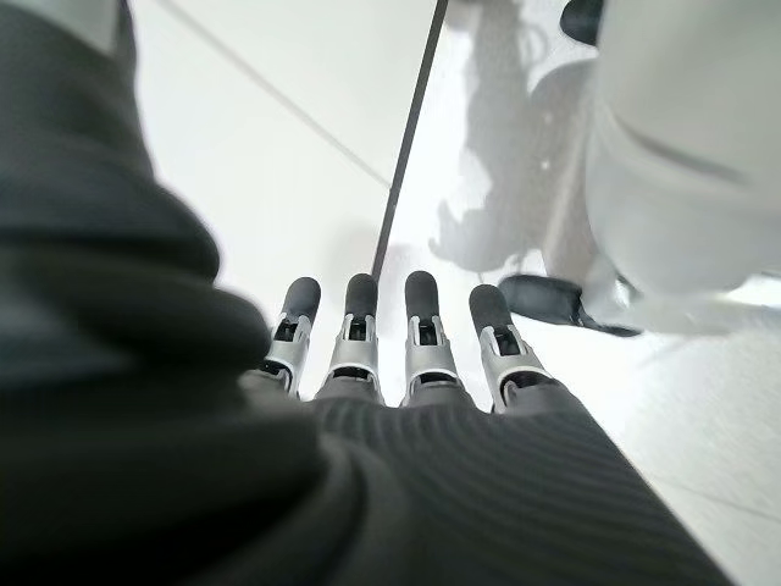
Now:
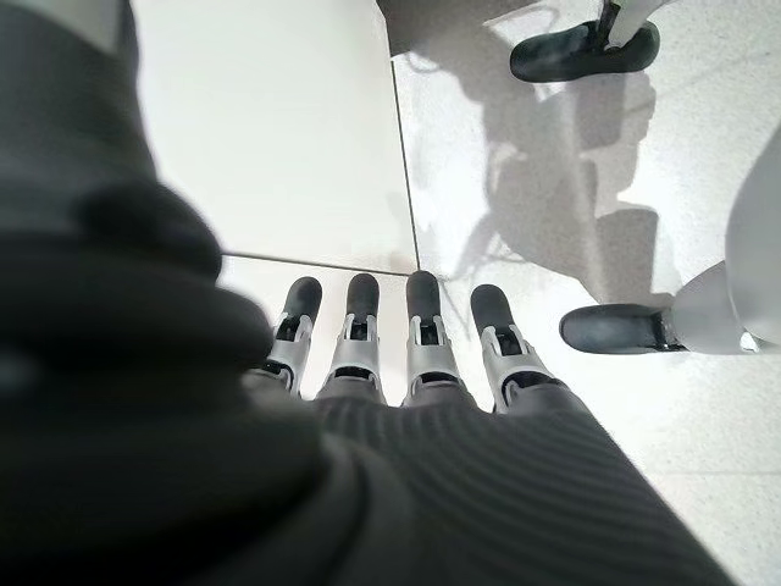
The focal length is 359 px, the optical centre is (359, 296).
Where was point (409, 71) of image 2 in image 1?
out of view
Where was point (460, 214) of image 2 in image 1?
[462, 143]
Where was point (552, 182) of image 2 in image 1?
[556, 141]
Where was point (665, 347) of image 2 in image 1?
[579, 321]
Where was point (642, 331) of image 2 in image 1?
[563, 303]
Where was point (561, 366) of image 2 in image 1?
hidden
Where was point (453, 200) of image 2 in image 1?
[460, 127]
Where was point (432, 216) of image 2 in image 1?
[436, 137]
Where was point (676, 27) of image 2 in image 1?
out of view
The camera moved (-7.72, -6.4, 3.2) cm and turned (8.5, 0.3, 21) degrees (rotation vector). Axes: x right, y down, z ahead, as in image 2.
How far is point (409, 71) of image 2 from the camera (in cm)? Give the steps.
In image 1: out of view, so can't triangulate
Estimated depth: about 56.5 cm
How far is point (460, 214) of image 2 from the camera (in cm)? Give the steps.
In image 1: (462, 143)
Lens distortion: small
Corrected for the turn = (462, 143) rotated by (-8.5, -0.3, -21) degrees = (406, 177)
Shift in x = 406 - 460 = -54 px
Pixels from centre = 406 - 359 = 47 px
Depth = (focal length * move right - pixels from centre * move ahead) / shift = (359 * (-7.72) - 47 * 3.2) / (-54) = (-2771.48 - 150.4) / (-54) = -2921.88 / (-54) = 54.1 cm
